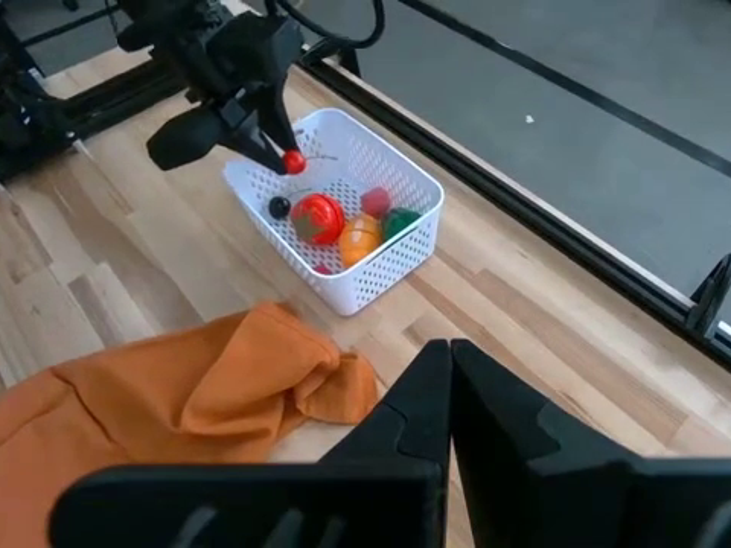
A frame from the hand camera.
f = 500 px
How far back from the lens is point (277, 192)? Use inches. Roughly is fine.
22in
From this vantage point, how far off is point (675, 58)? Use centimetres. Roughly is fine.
202cm
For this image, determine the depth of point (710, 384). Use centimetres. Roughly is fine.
41cm
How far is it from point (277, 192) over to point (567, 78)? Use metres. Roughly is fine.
1.87m
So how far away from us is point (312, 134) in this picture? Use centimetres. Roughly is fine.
55cm
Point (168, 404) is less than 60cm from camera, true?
yes
